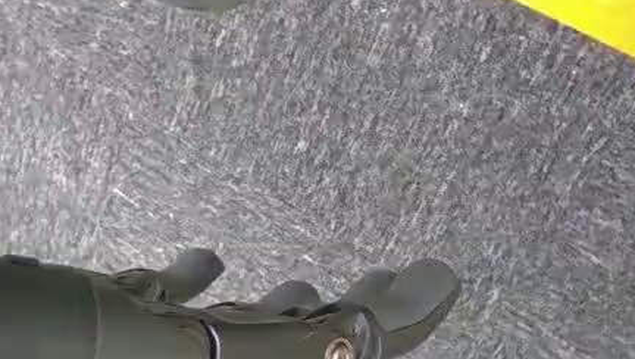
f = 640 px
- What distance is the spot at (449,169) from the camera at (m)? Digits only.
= 0.564
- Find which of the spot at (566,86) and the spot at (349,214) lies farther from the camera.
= spot at (349,214)
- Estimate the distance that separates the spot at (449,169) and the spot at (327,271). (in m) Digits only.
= 0.166
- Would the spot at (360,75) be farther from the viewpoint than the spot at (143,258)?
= no
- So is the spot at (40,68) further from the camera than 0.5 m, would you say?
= yes
